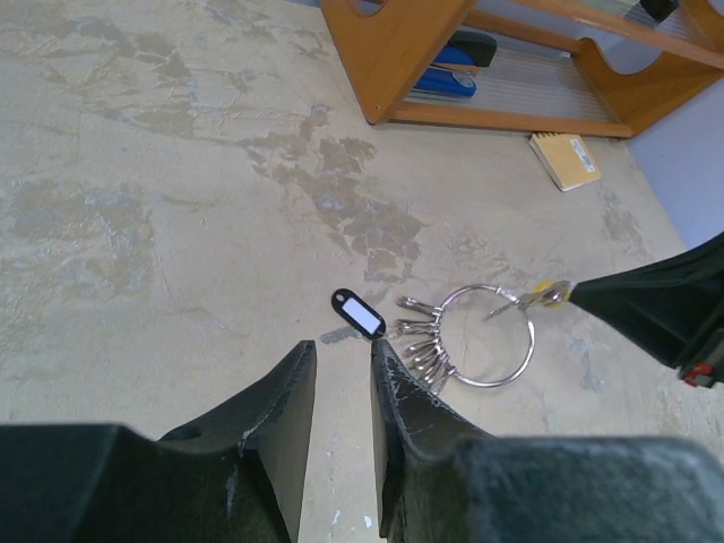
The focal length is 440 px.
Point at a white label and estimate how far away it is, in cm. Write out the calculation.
Pixel: (353, 308)
Opposite edges: (345, 301), (377, 329)
Size in the image = sqrt((377 - 345)**2 + (329 - 301)**2) = 43 px
Physical size ~ 3.2 cm
Distance from the camera = focal length * physical size / size in the image = 440 * 3.2 / 43 = 32.7 cm
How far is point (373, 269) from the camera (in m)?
0.360
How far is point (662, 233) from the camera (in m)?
0.631
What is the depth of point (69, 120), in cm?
29.1
